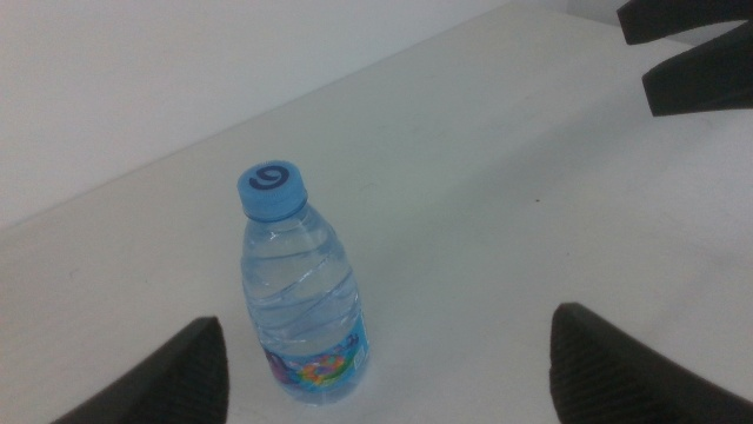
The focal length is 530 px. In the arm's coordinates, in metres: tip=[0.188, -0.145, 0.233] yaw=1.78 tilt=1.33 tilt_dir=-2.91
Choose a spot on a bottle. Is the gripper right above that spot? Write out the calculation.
Bottle: pixel (301, 293)
Where the gripper would land: below the image
Gap right in the image ≈ -0.056 m
Gap up in the image ≈ 0.122 m
Image right, in the arm's axes = (cos(yaw), sin(yaw)) = (cos(1.78), sin(1.78)) = (-0.208, 0.978)
Image up, in the arm's axes = (-sin(yaw), cos(yaw)) = (-0.978, -0.208)
Move = gap right × image right + gap up × image up = -0.056 × (-0.208, 0.978) + 0.122 × (-0.978, -0.208) = (-0.108, -0.080) m
Goal = tip + move = (0.188, -0.145) + (-0.108, -0.080) = (0.080, -0.225) m
Distance to move = √((-0.108)² + (-0.080)²) = 0.134 m
Lined up (within 0.02 m)? 0.134 ≥ 0.02, so no
